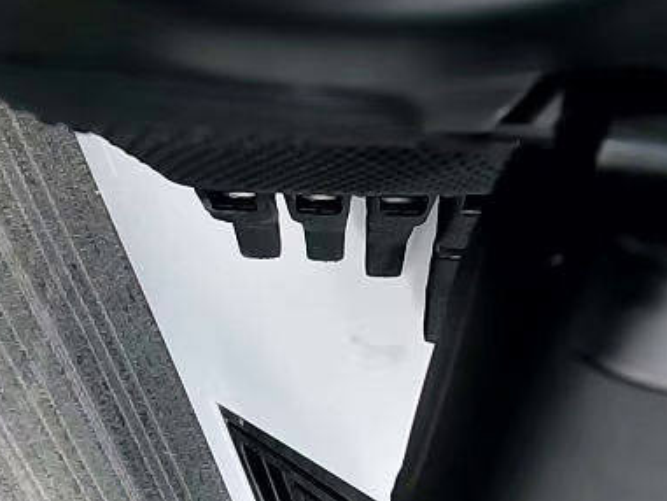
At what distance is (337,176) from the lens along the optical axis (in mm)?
88

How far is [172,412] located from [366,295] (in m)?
0.486

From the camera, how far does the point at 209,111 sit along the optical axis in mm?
58

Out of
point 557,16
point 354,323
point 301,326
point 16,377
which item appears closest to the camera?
point 557,16

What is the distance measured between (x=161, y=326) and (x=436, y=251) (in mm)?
519

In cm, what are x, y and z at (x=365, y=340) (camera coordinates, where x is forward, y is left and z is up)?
(23.5, -1.5, -4.1)

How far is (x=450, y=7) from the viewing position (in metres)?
0.044

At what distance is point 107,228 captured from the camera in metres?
0.590

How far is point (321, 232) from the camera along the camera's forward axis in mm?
157

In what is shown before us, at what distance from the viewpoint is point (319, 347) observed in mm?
282

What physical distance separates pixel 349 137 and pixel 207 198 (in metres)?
0.066

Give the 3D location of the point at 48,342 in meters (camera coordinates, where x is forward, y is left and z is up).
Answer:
(0.558, 0.298, -0.098)

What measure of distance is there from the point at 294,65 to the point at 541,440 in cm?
3.7

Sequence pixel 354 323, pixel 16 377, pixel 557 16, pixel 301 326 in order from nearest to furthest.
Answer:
pixel 557 16
pixel 354 323
pixel 301 326
pixel 16 377

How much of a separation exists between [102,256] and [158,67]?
1.920ft

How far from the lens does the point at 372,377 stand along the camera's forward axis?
0.242m

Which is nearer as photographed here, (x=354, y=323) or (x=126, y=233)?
(x=354, y=323)

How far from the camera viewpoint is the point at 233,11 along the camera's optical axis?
45 mm

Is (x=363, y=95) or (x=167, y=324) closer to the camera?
(x=363, y=95)

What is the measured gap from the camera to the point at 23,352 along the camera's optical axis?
0.546 meters

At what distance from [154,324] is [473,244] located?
0.614m

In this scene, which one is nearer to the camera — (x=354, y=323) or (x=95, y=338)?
(x=354, y=323)

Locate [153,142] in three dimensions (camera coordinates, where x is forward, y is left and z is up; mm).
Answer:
(78, 25, 14)
